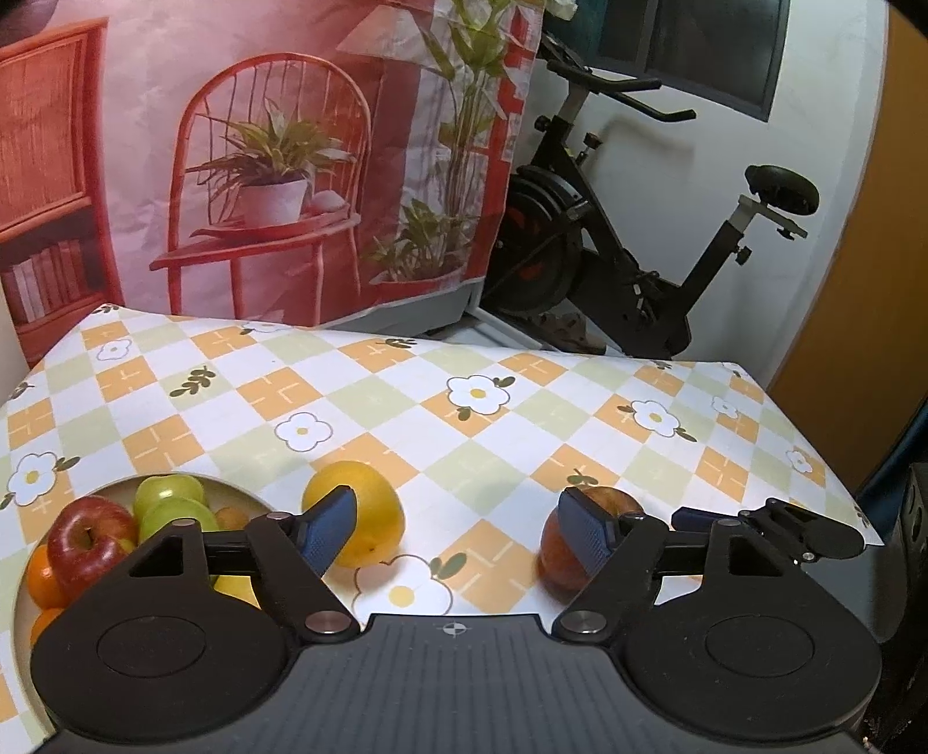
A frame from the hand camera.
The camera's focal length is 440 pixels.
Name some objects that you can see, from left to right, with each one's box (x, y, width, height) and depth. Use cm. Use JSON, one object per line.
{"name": "green apple", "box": [133, 474, 72, 49], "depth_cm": 19.0}
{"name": "green apple", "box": [139, 497, 81, 46], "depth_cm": 16.3}
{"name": "yellow round fruit", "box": [302, 461, 103, 107], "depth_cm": 21.2}
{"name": "black exercise bike", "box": [481, 32, 338, 326], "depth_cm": 123.0}
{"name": "reddish brown round fruit", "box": [539, 487, 104, 105], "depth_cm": 22.5}
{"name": "red apple", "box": [539, 509, 50, 83], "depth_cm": 22.5}

